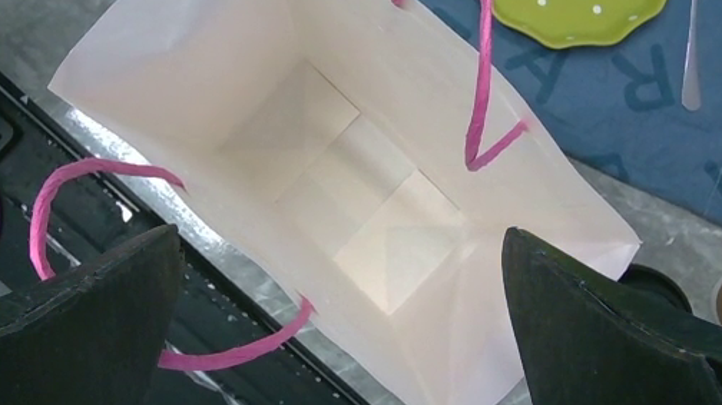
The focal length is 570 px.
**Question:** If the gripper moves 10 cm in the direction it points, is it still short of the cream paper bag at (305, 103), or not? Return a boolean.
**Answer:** true

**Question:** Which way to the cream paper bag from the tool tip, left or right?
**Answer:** left

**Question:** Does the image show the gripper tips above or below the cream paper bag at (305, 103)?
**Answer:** below

